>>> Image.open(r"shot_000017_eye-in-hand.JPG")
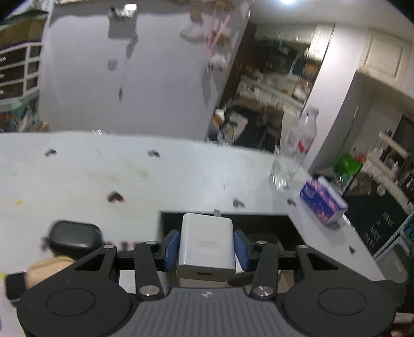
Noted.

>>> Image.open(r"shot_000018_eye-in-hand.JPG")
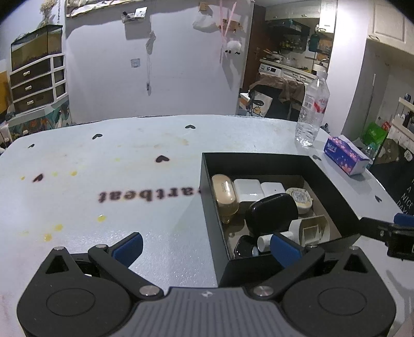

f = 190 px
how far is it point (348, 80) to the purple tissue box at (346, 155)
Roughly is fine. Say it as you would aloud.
One hundred forty-eight centimetres.
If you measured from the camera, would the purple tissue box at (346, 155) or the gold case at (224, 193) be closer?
The gold case.
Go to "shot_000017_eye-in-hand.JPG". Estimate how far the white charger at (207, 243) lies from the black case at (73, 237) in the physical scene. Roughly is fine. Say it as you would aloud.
Seventeen centimetres.
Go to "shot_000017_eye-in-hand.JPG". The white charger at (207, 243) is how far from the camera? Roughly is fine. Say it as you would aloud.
Thirteen centimetres.
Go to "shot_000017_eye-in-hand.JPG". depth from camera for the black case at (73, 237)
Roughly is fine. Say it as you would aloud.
Nineteen centimetres.
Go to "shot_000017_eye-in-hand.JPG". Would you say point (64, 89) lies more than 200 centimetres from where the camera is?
No.
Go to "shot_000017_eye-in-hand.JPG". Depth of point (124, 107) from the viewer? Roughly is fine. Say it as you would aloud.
Ninety-seven centimetres.
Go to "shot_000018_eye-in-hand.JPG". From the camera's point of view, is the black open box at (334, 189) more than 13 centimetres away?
Yes.
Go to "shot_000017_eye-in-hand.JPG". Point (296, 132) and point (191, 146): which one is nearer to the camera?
Point (296, 132).
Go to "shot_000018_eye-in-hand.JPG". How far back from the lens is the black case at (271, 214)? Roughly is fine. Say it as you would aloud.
Twenty-four centimetres.
